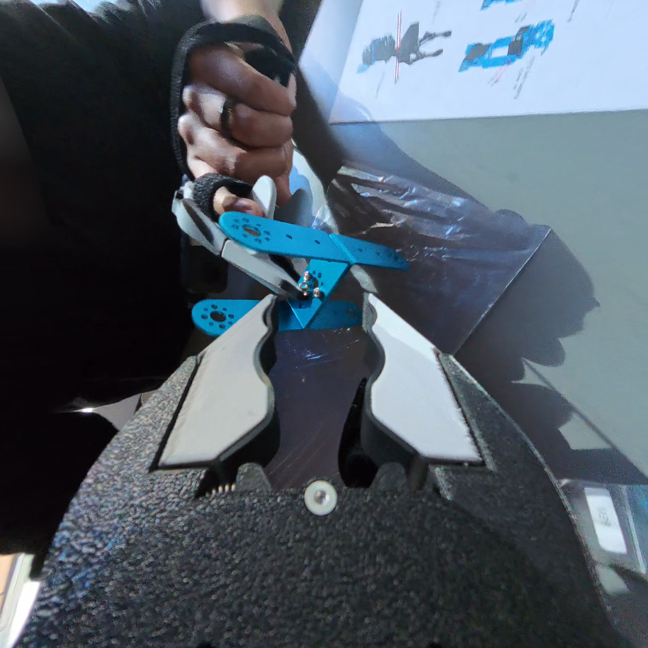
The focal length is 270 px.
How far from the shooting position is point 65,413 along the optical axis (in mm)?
324

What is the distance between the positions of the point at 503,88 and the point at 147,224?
14.71 inches

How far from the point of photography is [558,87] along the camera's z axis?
16.8cm

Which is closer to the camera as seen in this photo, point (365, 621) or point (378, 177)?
point (365, 621)

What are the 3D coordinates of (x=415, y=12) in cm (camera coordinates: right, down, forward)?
(7.4, -25.0, 21.8)

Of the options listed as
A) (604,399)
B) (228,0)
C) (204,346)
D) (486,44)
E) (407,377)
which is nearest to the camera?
(407,377)

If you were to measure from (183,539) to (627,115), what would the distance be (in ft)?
0.88

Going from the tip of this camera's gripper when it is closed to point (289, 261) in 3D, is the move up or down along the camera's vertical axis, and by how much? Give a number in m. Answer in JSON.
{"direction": "up", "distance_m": 0.030}

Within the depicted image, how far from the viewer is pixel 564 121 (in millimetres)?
166

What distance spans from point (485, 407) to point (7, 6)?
46.5 cm

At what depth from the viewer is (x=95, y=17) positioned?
278 millimetres

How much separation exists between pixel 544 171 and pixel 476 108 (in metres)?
0.07

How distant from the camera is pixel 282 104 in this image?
0.18 m

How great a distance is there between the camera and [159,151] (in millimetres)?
330

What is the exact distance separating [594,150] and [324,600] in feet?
0.80

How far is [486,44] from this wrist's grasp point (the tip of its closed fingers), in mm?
217

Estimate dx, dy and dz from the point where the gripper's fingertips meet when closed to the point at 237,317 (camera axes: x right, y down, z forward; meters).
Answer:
(-0.046, 0.011, -0.004)

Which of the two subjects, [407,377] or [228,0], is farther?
[228,0]

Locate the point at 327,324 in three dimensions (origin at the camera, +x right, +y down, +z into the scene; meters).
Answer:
(0.002, 0.000, 0.186)

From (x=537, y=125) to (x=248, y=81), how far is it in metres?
0.18

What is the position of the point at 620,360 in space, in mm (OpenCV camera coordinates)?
(163, 20, 149)

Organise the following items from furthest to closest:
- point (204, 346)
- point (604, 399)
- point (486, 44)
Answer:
1. point (204, 346)
2. point (486, 44)
3. point (604, 399)

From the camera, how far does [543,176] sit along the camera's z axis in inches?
6.74

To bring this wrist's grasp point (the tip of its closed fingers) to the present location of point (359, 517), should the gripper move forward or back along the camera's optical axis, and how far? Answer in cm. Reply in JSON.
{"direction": "back", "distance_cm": 10.4}

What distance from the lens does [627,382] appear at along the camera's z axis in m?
0.15

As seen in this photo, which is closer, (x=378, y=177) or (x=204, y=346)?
(x=378, y=177)

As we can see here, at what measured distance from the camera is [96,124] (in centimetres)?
28.1
